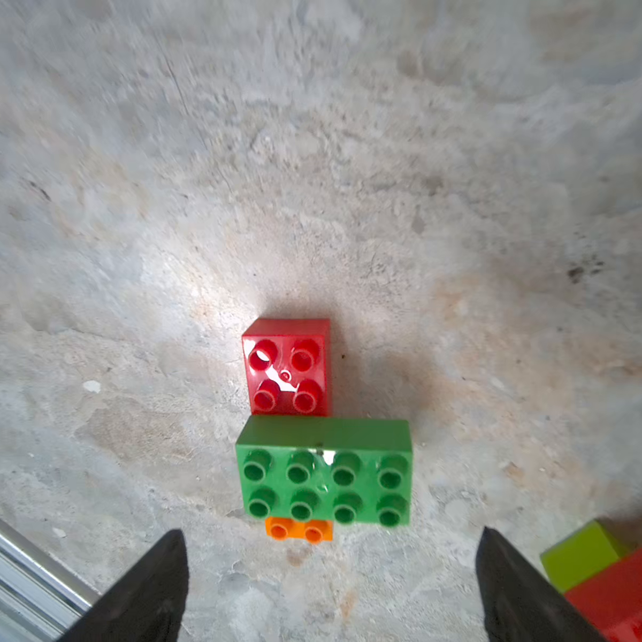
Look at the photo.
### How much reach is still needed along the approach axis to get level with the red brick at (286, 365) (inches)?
Still 2 inches.

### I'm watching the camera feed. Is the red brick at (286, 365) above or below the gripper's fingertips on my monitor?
In the image, the red brick at (286, 365) is above the gripper's fingertips.

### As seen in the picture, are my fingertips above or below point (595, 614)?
In the picture, the fingertips are above point (595, 614).

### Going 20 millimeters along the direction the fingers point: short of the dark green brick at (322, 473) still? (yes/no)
Yes.

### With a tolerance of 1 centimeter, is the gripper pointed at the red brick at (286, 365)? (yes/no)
No.

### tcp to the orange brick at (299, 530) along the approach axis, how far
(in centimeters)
The orange brick at (299, 530) is 4 centimeters ahead.

